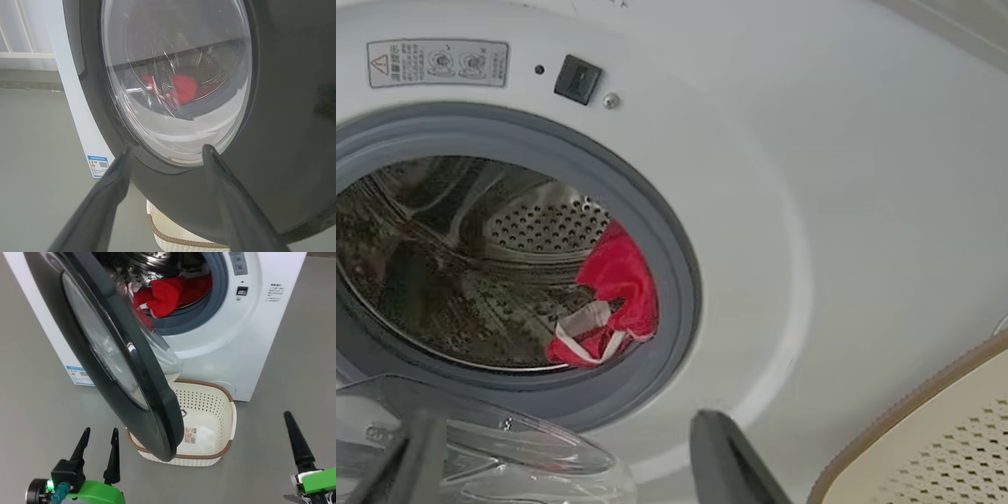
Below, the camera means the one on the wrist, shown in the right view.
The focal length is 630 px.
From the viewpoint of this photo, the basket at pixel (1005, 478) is 559 mm away.
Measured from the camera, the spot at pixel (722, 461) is 91 mm away.
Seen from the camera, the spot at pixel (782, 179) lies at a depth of 408 mm.
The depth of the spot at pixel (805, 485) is 613 mm.
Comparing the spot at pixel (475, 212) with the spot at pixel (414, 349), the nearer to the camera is the spot at pixel (414, 349).
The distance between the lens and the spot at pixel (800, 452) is 586 mm.
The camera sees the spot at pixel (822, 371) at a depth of 517 mm.
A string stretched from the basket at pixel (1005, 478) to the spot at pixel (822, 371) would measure 195 mm.
